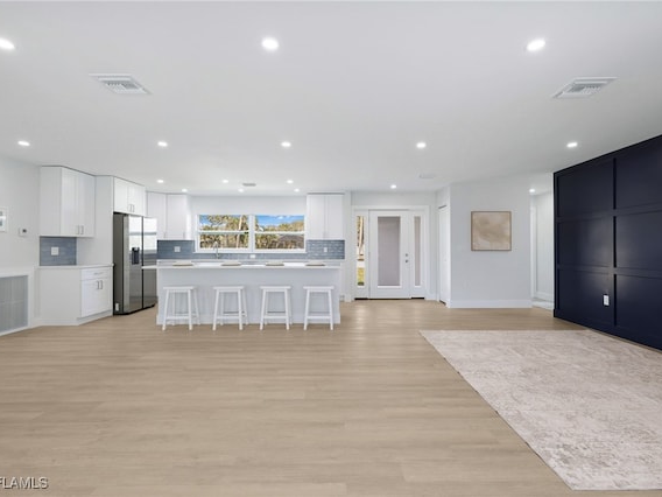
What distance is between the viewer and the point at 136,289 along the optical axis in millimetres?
7279

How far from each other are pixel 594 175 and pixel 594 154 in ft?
1.30

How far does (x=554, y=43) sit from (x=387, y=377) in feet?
9.43

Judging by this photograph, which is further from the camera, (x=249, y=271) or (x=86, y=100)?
(x=249, y=271)

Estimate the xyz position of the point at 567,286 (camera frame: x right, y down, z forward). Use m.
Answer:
(4.03, 0.64, 6.24)

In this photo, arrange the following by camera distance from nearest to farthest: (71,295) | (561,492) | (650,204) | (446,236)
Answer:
(561,492) < (650,204) < (71,295) < (446,236)

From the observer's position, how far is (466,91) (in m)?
3.06

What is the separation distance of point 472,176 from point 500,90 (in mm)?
4037

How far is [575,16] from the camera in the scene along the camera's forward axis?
2068 mm

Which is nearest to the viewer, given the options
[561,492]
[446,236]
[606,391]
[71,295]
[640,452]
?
[561,492]

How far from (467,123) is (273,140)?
2.22 meters

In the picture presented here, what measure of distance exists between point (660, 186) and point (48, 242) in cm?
881

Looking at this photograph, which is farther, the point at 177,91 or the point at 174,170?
the point at 174,170

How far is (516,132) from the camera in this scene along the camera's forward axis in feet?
13.8

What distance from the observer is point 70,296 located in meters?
6.05

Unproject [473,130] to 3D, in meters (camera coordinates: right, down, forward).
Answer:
(1.59, -1.31, 4.08)

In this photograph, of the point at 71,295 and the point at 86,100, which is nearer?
the point at 86,100

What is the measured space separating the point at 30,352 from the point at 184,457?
3.48 m

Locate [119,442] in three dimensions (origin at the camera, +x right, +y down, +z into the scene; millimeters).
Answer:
(-1294, 1189, 2318)

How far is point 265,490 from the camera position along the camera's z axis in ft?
6.02

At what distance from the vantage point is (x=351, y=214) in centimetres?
879

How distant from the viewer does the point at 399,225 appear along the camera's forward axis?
888 centimetres

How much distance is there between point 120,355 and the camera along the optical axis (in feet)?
14.0
